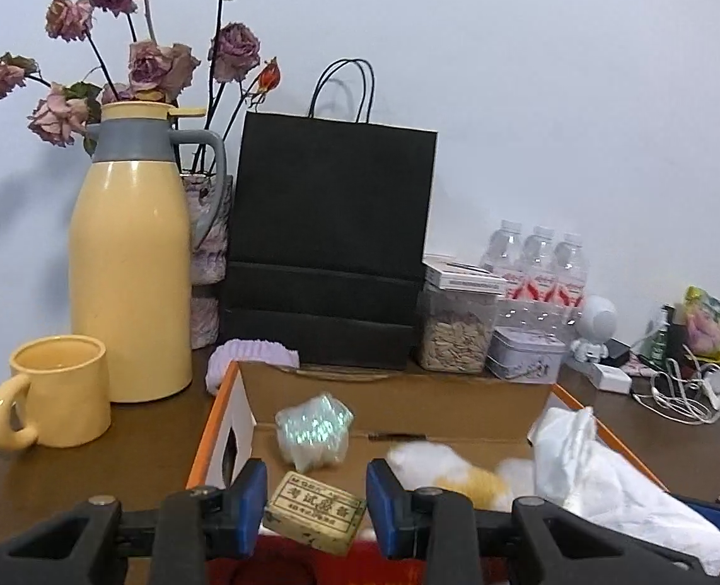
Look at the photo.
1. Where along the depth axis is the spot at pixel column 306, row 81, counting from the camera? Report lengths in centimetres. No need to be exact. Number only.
65
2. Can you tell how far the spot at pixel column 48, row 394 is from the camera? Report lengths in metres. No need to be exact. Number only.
0.32
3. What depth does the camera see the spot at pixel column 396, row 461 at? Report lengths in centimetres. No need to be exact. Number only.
33
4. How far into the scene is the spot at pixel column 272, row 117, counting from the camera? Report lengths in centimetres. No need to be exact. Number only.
57
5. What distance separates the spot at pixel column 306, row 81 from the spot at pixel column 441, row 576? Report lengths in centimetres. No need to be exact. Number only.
70
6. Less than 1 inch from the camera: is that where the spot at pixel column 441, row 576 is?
No.
